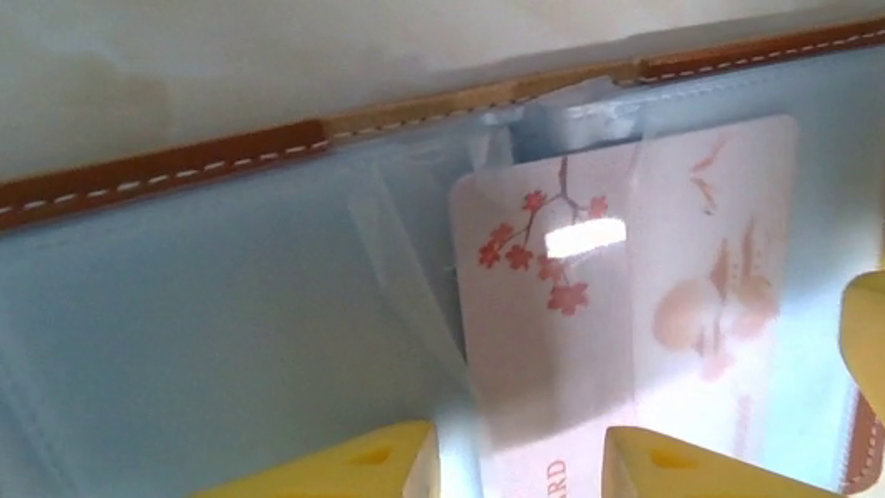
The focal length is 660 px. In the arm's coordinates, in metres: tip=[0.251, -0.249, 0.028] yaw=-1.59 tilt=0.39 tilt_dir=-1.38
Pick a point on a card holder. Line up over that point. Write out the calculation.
Card holder: at (196, 336)
Where the gripper would land: (509, 434)
Gap right in the image: about -0.039 m
Gap up in the image: about 0.026 m
Image right, in the arm's axes = (cos(yaw), sin(yaw)) = (cos(-1.59), sin(-1.59)) = (-0.019, -1.000)
Image up, in the arm's axes = (-sin(yaw), cos(yaw)) = (1.000, -0.019)
Move = gap right * image right + gap up * image up = -0.039 * (-0.019, -1.000) + 0.026 * (1.000, -0.019) = (0.027, 0.039) m
Target = tip + move = (0.251, -0.249) + (0.027, 0.039) = (0.278, -0.210) m
Length of the move = sqrt(0.027^2 + 0.039^2) = 0.047 m
Already lined up (within 0.02 m)? 0.047 >= 0.02, so no
